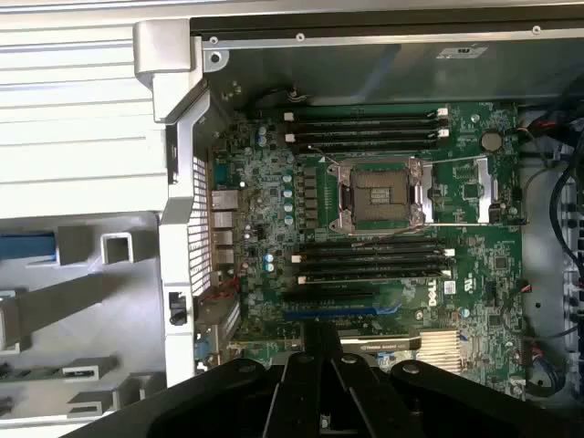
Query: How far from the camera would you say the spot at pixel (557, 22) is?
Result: Roughly 207 mm from the viewpoint.
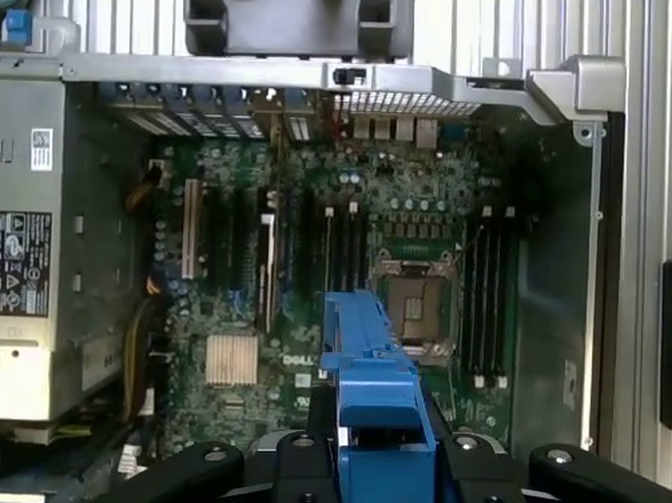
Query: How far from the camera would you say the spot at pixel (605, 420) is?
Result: Roughly 318 mm from the viewpoint.
